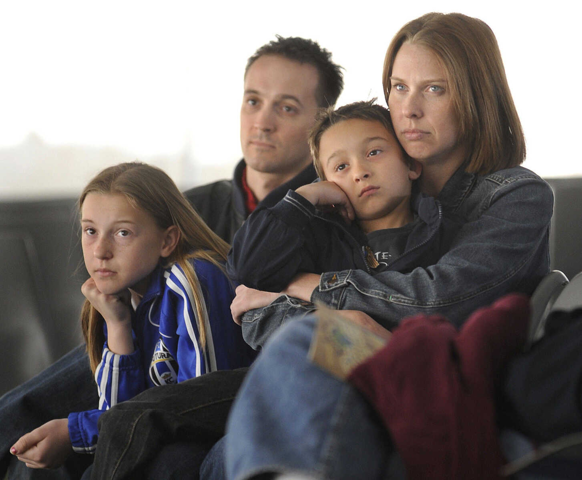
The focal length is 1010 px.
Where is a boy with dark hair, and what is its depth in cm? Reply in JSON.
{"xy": [338, 216], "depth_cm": 167.0}
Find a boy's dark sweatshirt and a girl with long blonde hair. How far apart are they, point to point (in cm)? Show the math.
Boy's dark sweatshirt: pixel (326, 242), depth ~ 165.5 cm
Girl with long blonde hair: pixel (144, 302), depth ~ 177.9 cm
Difference across the image ~ 33.5 cm
Depth difference = 177.9 - 165.5 = 12.4 cm
Straight-line distance = sqrt(difference across the image**2 + depth difference**2) = sqrt(33.5**2 + 12.4**2) = 35.7 cm
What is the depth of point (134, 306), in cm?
183.1
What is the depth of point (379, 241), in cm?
163.8
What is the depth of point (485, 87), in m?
1.622
